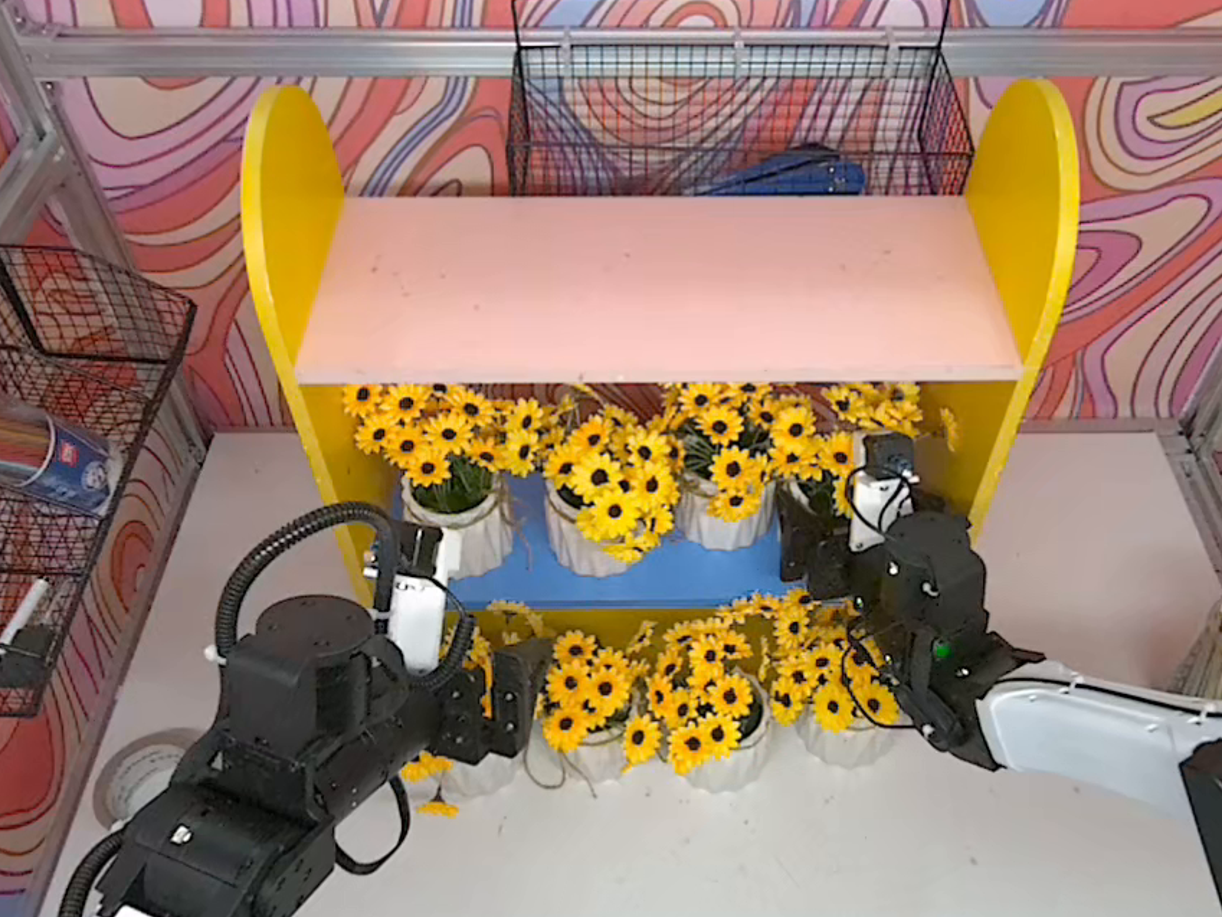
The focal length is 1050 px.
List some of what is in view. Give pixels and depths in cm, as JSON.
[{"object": "blue object in back basket", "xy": [811, 172], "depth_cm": 90.3}, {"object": "yellow wooden shelf unit", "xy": [547, 403], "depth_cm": 90.4}]
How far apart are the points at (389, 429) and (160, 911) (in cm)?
43.9
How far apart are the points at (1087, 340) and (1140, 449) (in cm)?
15.2
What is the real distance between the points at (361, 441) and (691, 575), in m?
0.302
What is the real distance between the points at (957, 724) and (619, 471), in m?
0.308
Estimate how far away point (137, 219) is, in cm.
102.8
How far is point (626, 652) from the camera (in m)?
0.876
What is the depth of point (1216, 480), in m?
1.242
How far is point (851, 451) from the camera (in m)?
0.812
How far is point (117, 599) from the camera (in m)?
1.103
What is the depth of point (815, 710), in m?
0.879
